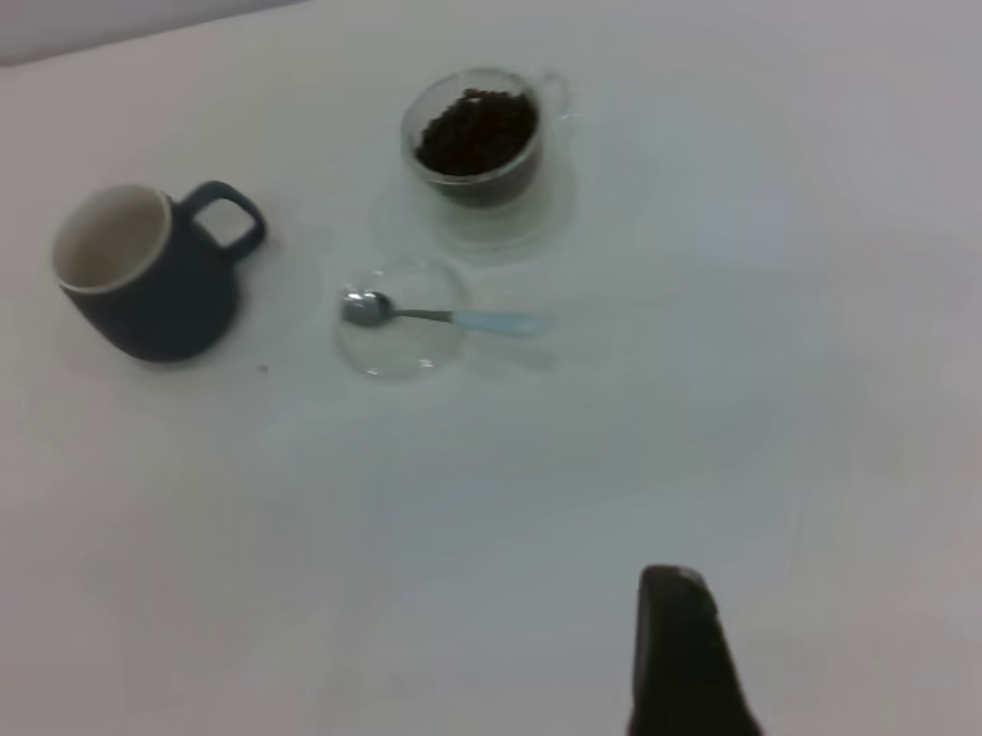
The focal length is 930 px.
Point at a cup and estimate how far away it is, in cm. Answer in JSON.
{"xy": [146, 278], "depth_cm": 53.0}
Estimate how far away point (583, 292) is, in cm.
55.8
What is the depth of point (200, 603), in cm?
52.2
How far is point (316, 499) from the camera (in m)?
0.535
